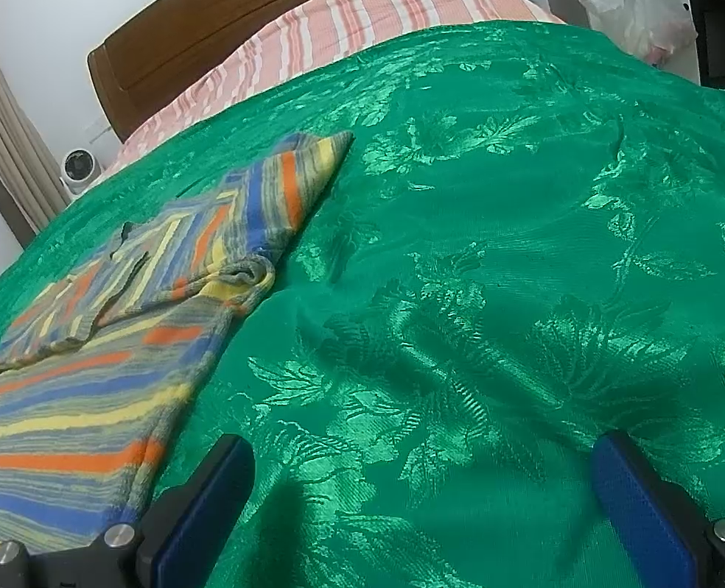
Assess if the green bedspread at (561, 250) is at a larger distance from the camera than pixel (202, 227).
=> No
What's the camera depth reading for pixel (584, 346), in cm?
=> 11.1 cm
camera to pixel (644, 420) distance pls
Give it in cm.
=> 9.4 cm
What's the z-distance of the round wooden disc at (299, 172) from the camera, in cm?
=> Can't see any round wooden disc
